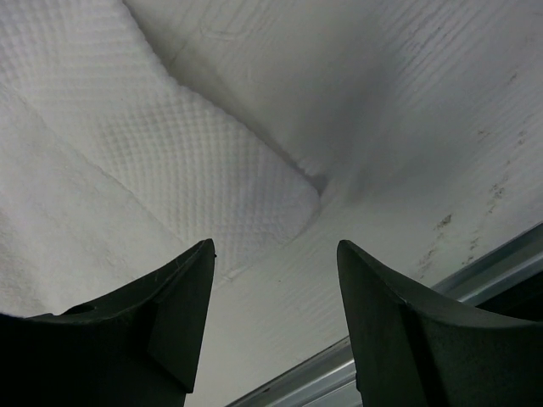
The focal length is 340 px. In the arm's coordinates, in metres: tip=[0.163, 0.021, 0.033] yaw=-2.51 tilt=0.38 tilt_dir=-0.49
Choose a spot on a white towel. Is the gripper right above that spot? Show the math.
White towel: pixel (125, 170)
Where the gripper would land: (284, 217)
Offset right in the image ≈ -0.081 m
Offset up in the image ≈ 0.022 m
Image right, in the arm's axes = (cos(yaw), sin(yaw)) = (cos(-2.51), sin(-2.51)) = (-0.807, -0.590)
Image up, in the arm's axes = (-sin(yaw), cos(yaw)) = (0.590, -0.807)
Move = offset right * image right + offset up * image up = -0.081 * (-0.807, -0.590) + 0.022 * (0.590, -0.807) = (0.078, 0.030) m
New position = tip + move = (0.163, 0.021) + (0.078, 0.030) = (0.241, 0.051) m
Length of the move = sqrt(0.078^2 + 0.030^2) = 0.084 m
Lined up (within 0.02 m)? 0.084 >= 0.02, so no
